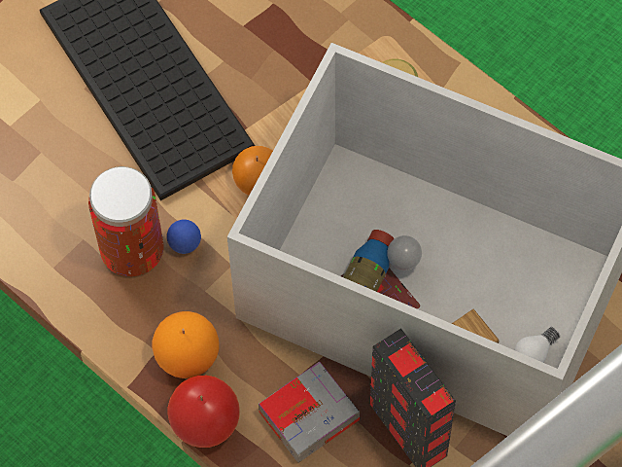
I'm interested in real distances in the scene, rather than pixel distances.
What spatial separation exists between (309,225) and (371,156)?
0.11 metres

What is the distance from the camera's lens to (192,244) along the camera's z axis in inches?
93.21

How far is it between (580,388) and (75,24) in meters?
0.93

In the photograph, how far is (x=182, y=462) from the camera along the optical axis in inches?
127.78

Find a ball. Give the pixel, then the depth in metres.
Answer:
(404,252), 2.327 metres

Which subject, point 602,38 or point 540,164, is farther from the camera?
point 602,38

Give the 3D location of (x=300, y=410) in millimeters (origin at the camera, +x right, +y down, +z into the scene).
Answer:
(-11, 196, 2279)

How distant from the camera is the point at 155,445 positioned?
3258 millimetres

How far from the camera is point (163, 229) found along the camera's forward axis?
2.41 meters

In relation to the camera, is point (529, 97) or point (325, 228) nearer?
point (325, 228)

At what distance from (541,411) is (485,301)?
491 mm

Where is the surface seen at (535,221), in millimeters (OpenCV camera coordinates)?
(261, -14, 2389)

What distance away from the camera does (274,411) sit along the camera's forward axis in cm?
227.9

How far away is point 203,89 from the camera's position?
2.47m

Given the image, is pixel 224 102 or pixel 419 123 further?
pixel 224 102

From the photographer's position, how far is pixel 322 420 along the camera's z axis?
227.3cm

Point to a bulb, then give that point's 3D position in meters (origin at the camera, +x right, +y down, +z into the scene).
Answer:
(537, 344), at (0.254, 0.125, 2.299)

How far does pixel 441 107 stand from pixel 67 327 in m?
0.50

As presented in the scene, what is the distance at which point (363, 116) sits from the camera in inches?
92.69
